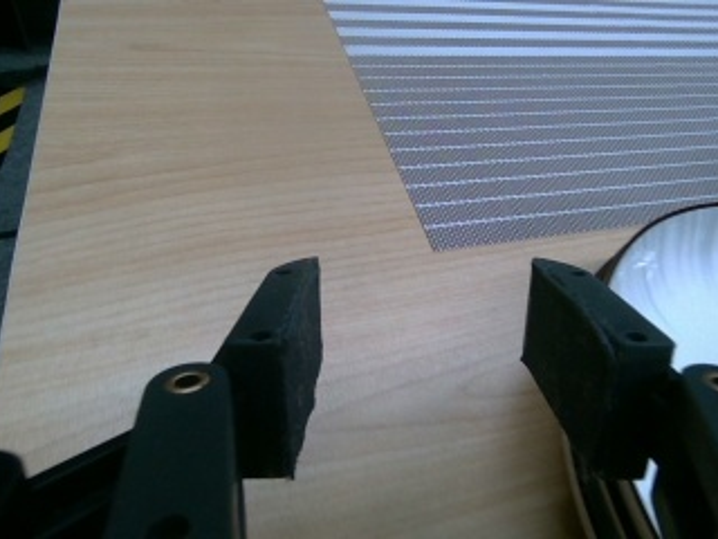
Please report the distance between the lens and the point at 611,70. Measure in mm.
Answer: 318 millimetres
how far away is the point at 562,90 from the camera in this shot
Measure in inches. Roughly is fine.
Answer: 11 inches
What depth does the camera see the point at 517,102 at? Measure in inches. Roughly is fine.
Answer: 11 inches
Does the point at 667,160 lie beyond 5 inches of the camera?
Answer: yep
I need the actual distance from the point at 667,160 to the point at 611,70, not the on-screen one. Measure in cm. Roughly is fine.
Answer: 9 centimetres
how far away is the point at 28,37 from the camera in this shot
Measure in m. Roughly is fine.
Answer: 1.26 metres
